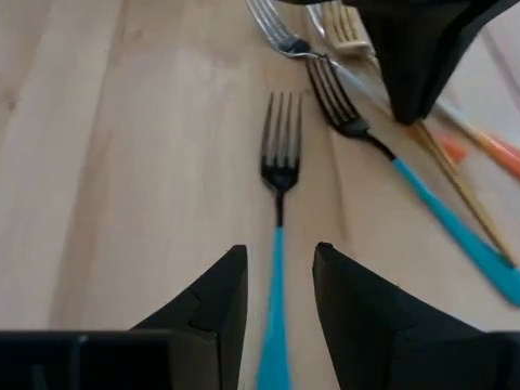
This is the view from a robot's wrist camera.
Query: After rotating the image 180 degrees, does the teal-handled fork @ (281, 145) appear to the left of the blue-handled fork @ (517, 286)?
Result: no
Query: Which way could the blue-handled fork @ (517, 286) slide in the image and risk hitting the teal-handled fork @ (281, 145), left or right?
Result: left
